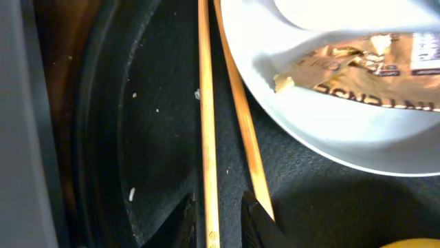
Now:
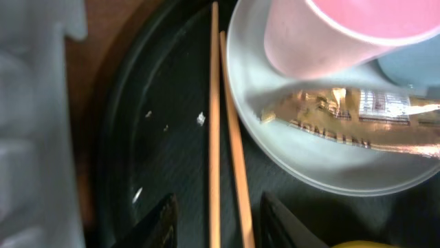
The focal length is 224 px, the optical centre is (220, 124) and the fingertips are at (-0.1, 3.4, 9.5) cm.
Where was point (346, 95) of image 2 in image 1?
[392, 43]
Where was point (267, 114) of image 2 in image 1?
[282, 80]
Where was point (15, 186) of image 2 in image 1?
out of view
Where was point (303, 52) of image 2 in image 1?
out of view
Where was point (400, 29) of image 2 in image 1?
out of view
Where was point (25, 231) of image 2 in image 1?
out of view
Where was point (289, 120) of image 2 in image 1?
[312, 86]
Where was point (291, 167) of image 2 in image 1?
[320, 144]
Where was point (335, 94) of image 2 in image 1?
[375, 44]
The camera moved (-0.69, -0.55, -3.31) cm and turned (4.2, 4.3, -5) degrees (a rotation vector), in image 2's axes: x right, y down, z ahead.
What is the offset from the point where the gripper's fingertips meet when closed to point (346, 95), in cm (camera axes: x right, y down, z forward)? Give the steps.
In image 1: (392, 43)
Lens distortion: small
Without the rotation = (392, 43) rotated by (-4.2, -4.3, 5) degrees = (369, 78)
Shift in x = 369 − 346 = 23 px
Pixels from centre = 369 − 220 = 149 px
Depth = (focal length × move right − pixels from centre × move ahead) / shift = (224 × (-0.69) − 149 × (-3.31)) / 23 = (-154.56 − (-493.19)) / 23 = 338.63 / 23 = 14.7 cm
Right of the camera = (x − centre x) × depth / focal length = (346 − 220) × 14.7 / 224 = 8.3 cm
Down from the camera = (y − centre y) × depth / focal length = (95 − 124) × 14.7 / 224 = -1.9 cm
From the fingertips = (right, down, depth) − fingertips = (8.3, -1.9, 14.7) − (-0.1, 3.4, 9.5) = (8.4, -5.3, 5.2) cm
Between the fingers? no
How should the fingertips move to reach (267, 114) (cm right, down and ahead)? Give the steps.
In image 1: (282, 80)
Lens distortion: small
Without the rotation = (282, 80) rotated by (-4.2, -4.3, 5) degrees = (266, 102)
Shift in y = 102 − 114 = -12 px
Pixels from centre = 102 − 124 = -22 px
Depth = (focal length × move down − pixels from centre × move ahead) / shift = (224 × (-0.55) − (-22) × (-3.31)) / (-12) = (-123.2 − 72.82) / (-12) = -196.02 / (-12) = 16.3 cm
Right of the camera = (x − centre x) × depth / focal length = (267 − 220) × 16.3 / 224 = 3.4 cm
Down from the camera = (y − centre y) × depth / focal length = (114 − 124) × 16.3 / 224 = -0.7 cm
From the fingertips = (right, down, depth) − fingertips = (3.4, -0.7, 16.3) − (-0.1, 3.4, 9.5) = (3.5, -4.1, 6.8) cm
Between the fingers? no
